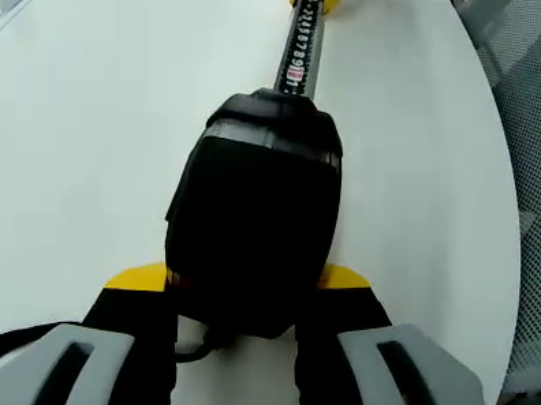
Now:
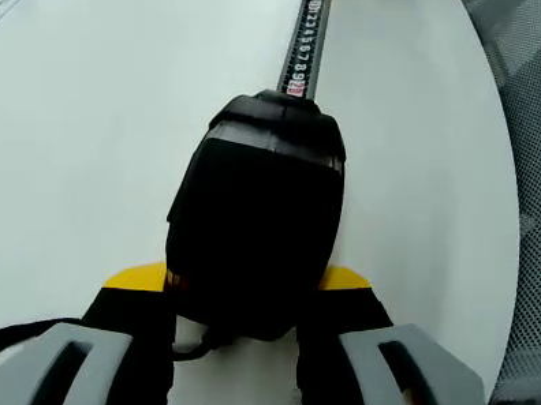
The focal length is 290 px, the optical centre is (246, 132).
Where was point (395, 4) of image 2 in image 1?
[386, 11]
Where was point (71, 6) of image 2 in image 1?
[69, 19]
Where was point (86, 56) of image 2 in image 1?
[85, 67]
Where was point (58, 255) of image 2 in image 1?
[57, 260]
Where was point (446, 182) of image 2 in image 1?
[441, 180]
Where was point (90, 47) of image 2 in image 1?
[89, 58]
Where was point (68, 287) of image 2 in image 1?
[68, 291]
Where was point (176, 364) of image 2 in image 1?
[179, 365]
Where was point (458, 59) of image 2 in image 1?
[449, 61]
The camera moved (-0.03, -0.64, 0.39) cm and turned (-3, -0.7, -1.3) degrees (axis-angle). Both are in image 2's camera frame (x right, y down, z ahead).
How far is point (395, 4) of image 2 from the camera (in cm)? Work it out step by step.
Match in image 1: (386, 11)
Lens distortion: too large to triangulate
Estimated depth ≈ 26.6 cm
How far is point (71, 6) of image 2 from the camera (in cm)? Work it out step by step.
Match in image 1: (69, 19)
Lens distortion: too large to triangulate
Estimated depth ≈ 25.8 cm
